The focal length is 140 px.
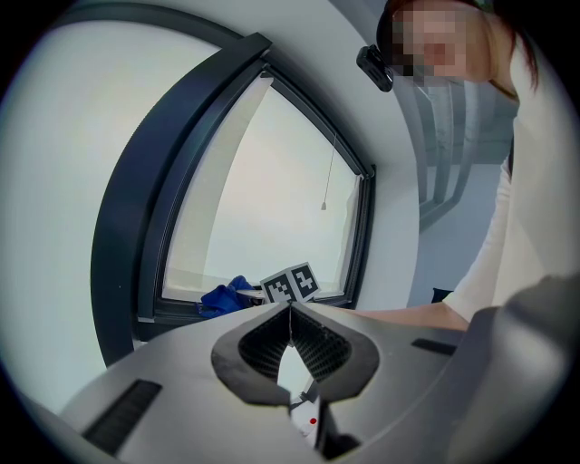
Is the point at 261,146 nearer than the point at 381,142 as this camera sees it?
Yes

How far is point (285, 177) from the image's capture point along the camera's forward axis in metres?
0.451

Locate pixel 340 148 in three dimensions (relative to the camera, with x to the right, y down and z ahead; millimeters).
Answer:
(253, -424, 595)

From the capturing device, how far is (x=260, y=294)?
0.855 ft

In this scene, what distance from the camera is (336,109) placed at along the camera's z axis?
497 millimetres

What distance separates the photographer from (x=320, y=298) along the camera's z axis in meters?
0.540

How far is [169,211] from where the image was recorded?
0.622ft

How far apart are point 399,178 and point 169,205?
40.00 inches

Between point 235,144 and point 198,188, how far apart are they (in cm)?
16.2

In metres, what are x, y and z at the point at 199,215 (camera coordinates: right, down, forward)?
(-0.214, -0.043, 0.293)

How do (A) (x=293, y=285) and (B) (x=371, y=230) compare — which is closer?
(A) (x=293, y=285)

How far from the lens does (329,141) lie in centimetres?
59.5

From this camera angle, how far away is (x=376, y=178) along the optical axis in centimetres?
76.2

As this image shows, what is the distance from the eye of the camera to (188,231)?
0.279 m

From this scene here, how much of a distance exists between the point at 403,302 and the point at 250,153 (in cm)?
88.5

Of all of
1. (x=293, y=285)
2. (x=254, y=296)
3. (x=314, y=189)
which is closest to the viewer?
(x=293, y=285)

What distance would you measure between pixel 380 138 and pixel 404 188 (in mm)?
310

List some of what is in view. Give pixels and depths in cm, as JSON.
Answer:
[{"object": "cloth", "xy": [226, 297], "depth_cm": 28.3}]
